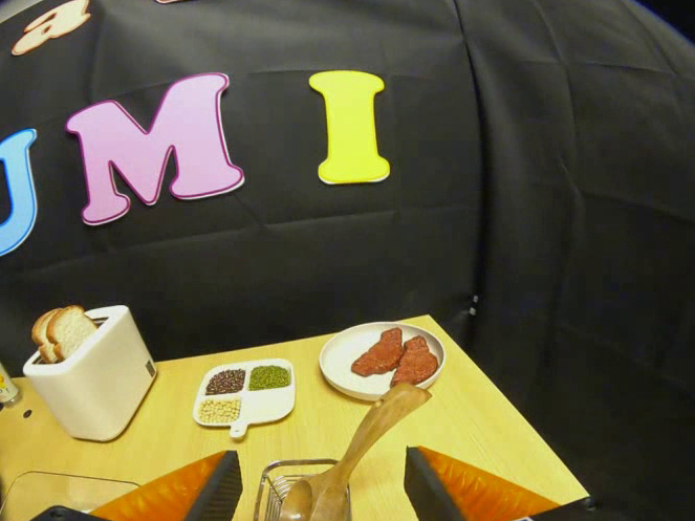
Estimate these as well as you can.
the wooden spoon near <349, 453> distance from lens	8.2 in
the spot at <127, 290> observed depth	24.0 in
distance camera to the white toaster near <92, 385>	13.2 in
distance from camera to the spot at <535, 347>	30.1 in
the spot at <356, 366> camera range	19.7 in
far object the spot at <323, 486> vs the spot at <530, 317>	the spot at <530, 317>
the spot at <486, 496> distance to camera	3.1 in
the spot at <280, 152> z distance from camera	25.9 in
